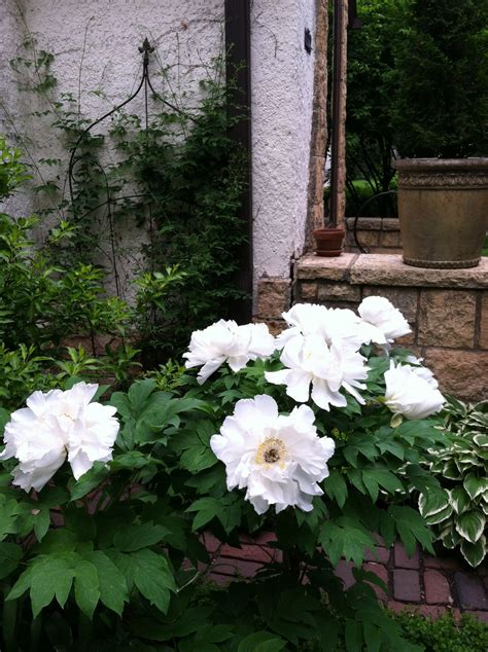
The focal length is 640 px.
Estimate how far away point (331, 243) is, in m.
3.967
